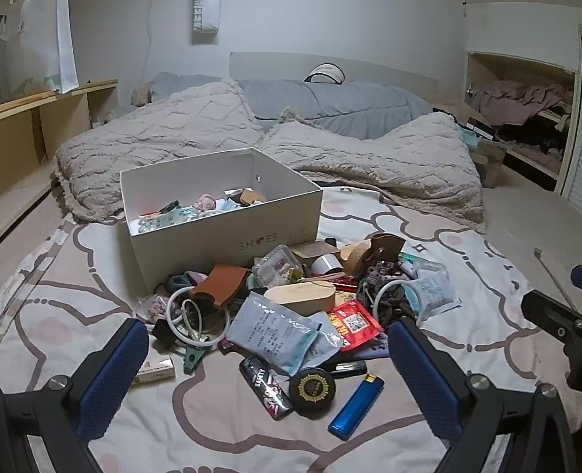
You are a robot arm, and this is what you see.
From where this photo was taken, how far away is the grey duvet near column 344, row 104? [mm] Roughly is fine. 1026 mm
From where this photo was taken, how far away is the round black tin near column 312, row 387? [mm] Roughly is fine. 265 mm
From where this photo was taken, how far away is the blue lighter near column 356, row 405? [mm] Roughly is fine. 255 mm
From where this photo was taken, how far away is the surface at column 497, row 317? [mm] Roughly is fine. 360 mm
